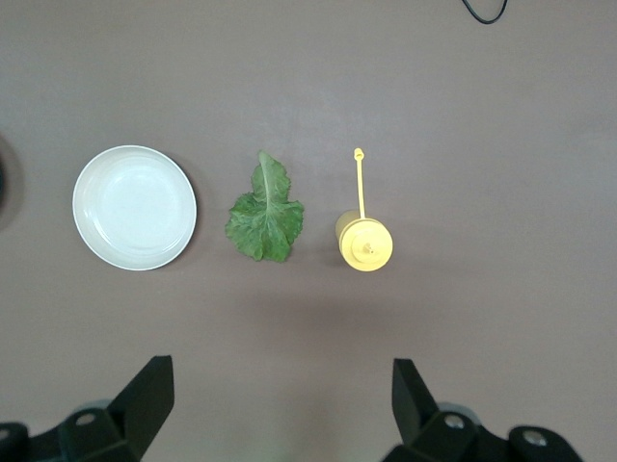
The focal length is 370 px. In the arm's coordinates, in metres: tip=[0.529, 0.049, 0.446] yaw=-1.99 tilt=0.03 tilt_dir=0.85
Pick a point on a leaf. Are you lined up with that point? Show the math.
Leaf: pixel (264, 225)
Spot straight below the gripper: (310, 239)
Error right in the image: about -0.073 m
Error up in the image: about 0.026 m
Image right, in the arm's axes = (cos(yaw), sin(yaw)) = (cos(-1.99), sin(-1.99)) = (-0.407, -0.913)
Image up, in the arm's axes = (-sin(yaw), cos(yaw)) = (0.913, -0.407)
Move = error right * image right + error up * image up = -0.073 * (-0.407, -0.913) + 0.026 * (0.913, -0.407) = (0.053, 0.056) m
Target = tip + move = (0.529, 0.049) + (0.053, 0.056) = (0.582, 0.105) m
Length of the move = sqrt(0.053^2 + 0.056^2) = 0.077 m
Lined up (within 0.02 m)? 0.077 >= 0.02, so no
